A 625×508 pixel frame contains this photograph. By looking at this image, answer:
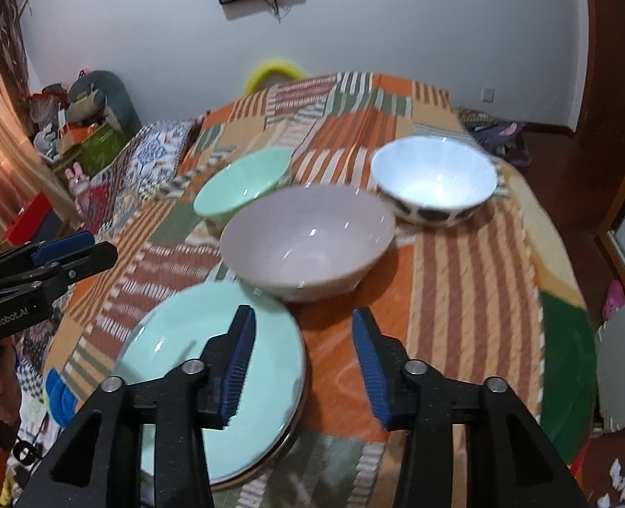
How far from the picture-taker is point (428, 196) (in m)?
0.311

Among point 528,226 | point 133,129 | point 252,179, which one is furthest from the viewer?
point 133,129

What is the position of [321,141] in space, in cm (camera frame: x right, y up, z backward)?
(1.7, 19.9, -46.8)

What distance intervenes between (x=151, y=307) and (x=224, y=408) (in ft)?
0.968

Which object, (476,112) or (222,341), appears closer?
(222,341)

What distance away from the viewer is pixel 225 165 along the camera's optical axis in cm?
50.2

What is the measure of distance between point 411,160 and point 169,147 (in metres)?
0.699

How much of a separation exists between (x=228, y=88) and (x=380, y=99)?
1.129m

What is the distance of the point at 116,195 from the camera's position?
2.381 ft

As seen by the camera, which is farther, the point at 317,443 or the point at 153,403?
the point at 317,443

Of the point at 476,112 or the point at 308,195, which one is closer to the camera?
the point at 308,195

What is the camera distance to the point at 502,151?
1107 millimetres

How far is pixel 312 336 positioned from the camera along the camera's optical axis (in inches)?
8.86

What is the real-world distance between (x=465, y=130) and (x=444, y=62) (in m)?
1.087

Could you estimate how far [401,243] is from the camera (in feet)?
0.876

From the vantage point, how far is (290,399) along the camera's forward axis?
0.554 feet

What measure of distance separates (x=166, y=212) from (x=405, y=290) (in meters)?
0.419

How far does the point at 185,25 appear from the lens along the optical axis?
3.232ft

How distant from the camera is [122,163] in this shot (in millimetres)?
769

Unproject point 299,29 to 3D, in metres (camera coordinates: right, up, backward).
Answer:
(-0.052, 1.118, -1.069)

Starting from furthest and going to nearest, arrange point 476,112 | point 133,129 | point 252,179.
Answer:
1. point 133,129
2. point 476,112
3. point 252,179

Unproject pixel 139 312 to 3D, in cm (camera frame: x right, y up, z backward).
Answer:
(-21.8, -7.6, -30.2)

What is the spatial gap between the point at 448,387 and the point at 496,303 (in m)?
0.177
